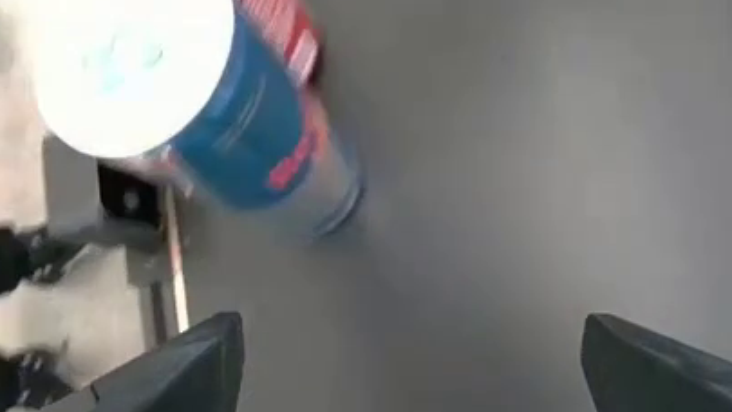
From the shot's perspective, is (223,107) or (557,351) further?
(557,351)

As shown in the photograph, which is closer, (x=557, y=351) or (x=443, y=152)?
(x=557, y=351)

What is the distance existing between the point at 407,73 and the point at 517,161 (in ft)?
0.210

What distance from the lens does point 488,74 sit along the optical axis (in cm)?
25.8

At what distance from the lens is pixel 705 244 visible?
0.742 feet

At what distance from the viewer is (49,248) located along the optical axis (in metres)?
1.169

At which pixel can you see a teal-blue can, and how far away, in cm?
(185, 80), 13.4 cm

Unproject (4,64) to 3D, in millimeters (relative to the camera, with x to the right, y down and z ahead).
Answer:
(-830, -325, 1334)

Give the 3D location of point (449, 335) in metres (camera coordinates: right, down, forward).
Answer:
(0.034, 0.053, 0.239)

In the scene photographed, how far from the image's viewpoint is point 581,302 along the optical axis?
231 millimetres

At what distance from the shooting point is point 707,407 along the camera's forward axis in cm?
7.2

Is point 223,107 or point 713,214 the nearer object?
point 223,107

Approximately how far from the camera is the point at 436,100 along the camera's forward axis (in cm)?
26.1

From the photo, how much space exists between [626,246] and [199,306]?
185 millimetres

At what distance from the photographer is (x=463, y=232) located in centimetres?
24.7

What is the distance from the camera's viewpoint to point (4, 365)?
1.028 metres

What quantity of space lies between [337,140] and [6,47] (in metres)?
1.421

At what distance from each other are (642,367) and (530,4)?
211mm
